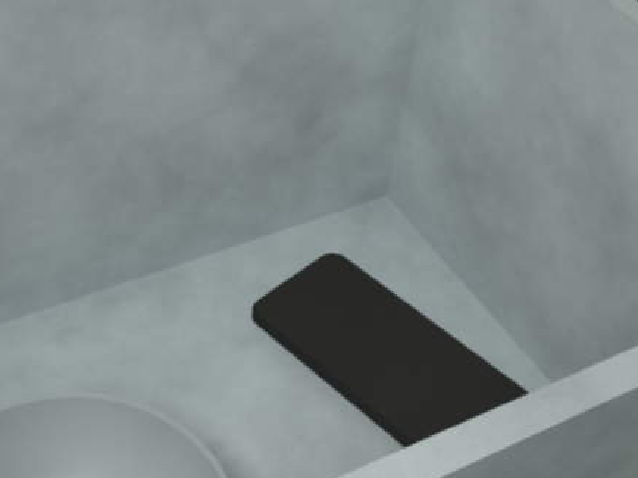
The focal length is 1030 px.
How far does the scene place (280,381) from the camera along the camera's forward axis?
56.4cm

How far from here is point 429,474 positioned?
0.277 meters

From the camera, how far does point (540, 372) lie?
1.927ft

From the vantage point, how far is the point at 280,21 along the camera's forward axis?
53.3cm

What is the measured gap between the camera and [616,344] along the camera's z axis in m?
0.524

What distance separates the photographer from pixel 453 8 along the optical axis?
55.7 centimetres

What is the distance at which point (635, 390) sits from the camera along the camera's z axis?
1.004ft

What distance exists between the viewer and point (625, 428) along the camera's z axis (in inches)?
12.74
